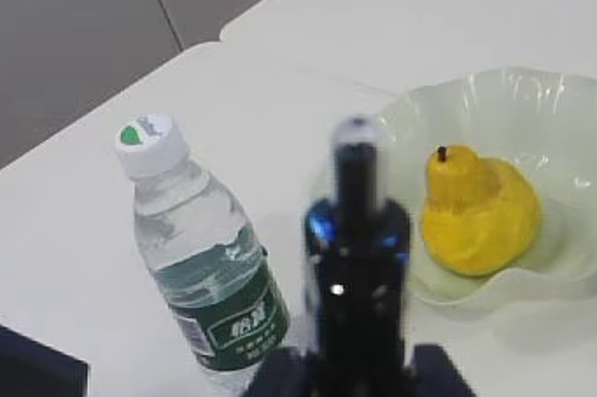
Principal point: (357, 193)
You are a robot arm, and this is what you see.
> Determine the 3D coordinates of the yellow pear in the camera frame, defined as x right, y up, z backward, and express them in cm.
(7.2, -1.5, -50.1)
